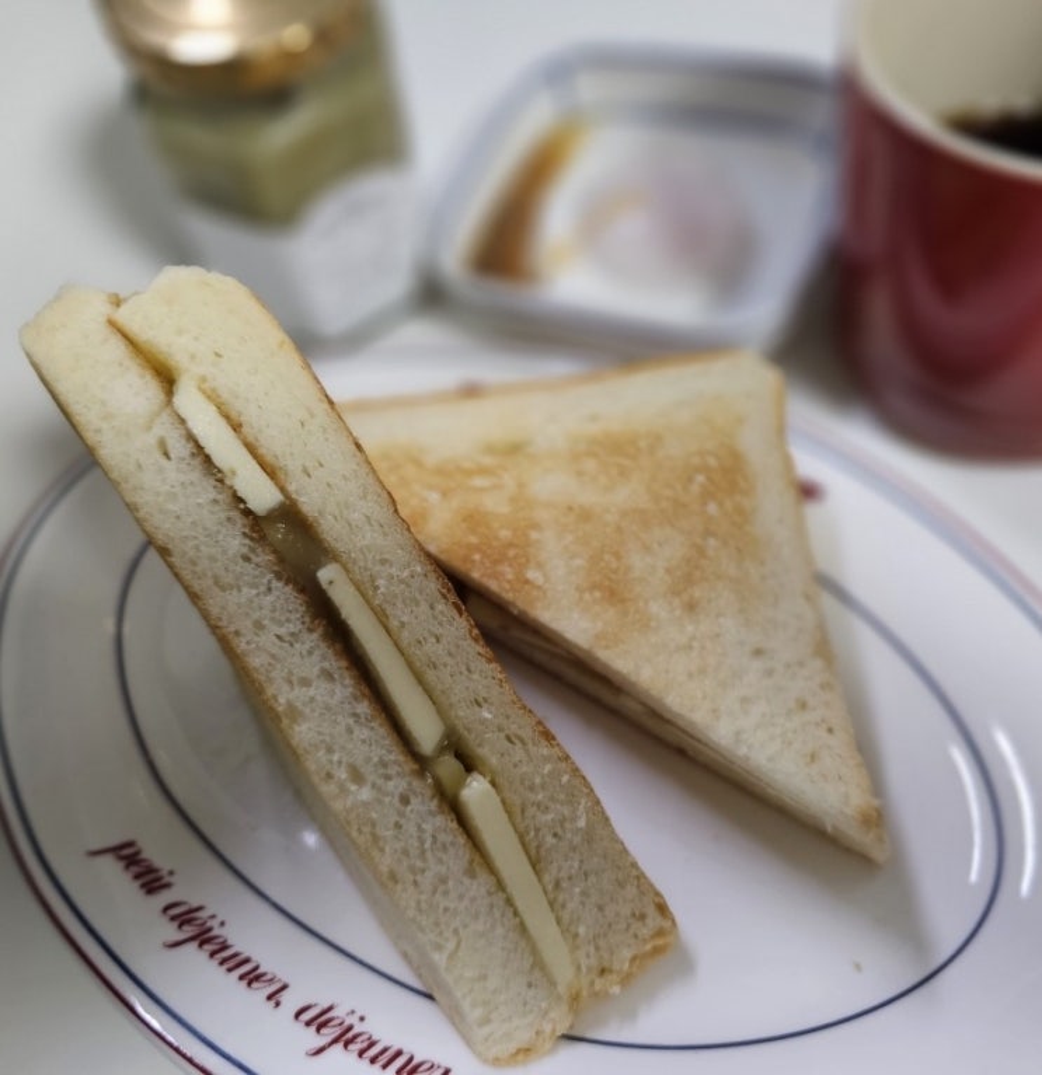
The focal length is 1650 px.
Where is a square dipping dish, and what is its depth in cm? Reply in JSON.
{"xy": [643, 198], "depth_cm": 42.1}
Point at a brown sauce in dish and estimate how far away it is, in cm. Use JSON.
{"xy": [523, 206], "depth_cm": 41.4}
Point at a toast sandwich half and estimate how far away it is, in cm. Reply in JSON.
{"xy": [354, 655], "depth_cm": 27.9}
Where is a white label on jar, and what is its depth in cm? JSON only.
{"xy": [321, 251], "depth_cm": 37.0}
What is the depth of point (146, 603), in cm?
31.7
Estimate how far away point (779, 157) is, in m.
0.424
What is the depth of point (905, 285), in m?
0.356
